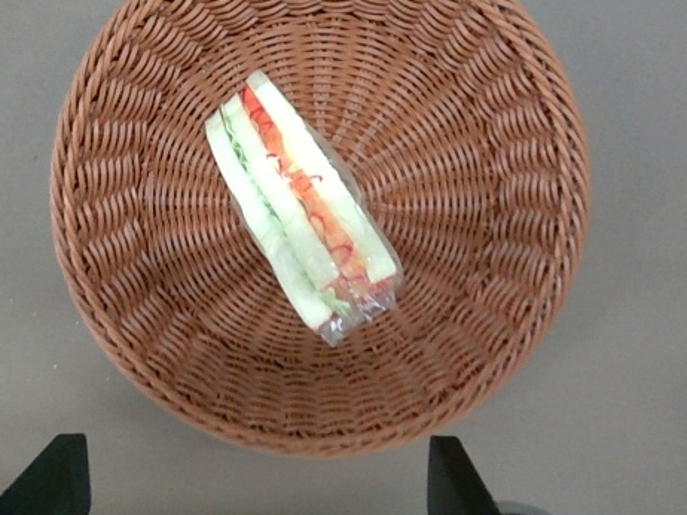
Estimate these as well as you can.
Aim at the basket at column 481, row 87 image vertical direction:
Up.
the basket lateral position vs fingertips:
0.113 metres right.
